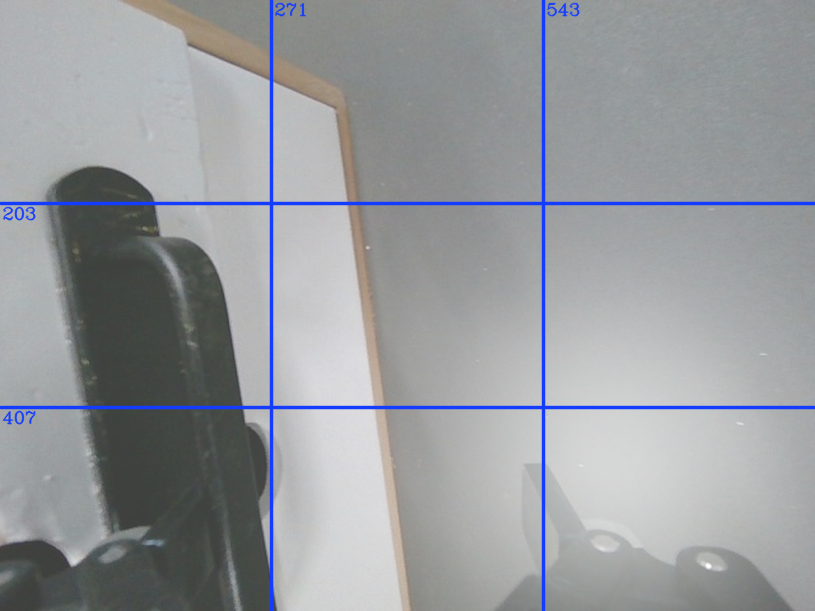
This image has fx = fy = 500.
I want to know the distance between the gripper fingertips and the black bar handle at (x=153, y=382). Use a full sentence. Distance from the claw tips to the black bar handle at (x=153, y=382) is estimated at 0.080 m.
